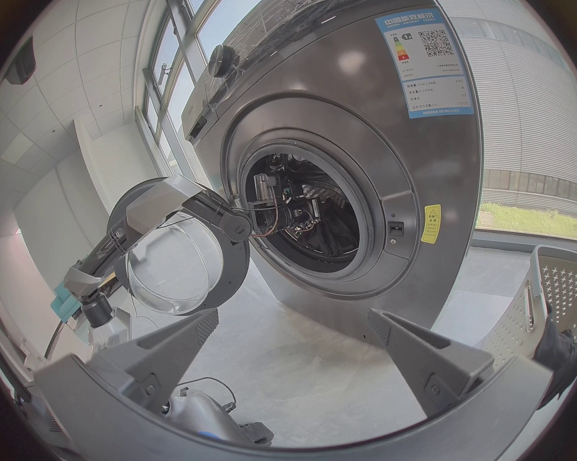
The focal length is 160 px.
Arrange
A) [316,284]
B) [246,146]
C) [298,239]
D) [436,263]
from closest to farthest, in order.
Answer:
1. [436,263]
2. [246,146]
3. [316,284]
4. [298,239]

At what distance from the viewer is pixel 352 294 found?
1.106 ft

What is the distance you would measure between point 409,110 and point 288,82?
144 millimetres

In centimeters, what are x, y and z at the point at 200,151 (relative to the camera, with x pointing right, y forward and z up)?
(-24.8, 39.1, 22.2)

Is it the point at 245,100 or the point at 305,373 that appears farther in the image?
the point at 305,373

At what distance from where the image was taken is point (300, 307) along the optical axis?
590 mm

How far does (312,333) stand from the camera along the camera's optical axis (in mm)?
549

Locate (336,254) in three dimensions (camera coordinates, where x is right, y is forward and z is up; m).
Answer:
(0.122, 0.403, -0.061)

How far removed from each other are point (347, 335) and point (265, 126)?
64.1 centimetres

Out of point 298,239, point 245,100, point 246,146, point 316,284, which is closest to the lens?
point 245,100

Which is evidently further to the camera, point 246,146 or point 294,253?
point 294,253

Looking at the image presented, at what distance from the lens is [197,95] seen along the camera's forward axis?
262 mm

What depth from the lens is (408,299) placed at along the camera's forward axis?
0.236m

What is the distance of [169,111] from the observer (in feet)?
5.643

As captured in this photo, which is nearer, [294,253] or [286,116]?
[286,116]

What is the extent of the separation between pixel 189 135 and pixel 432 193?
0.540 meters

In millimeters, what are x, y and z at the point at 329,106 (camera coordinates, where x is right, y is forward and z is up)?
(48, 155, 143)

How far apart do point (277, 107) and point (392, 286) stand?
0.342 meters

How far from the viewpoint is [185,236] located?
0.372m

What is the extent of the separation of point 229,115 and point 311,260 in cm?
38.6

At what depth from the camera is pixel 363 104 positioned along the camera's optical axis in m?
0.132

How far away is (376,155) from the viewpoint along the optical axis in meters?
0.159

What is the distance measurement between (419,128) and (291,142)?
166mm
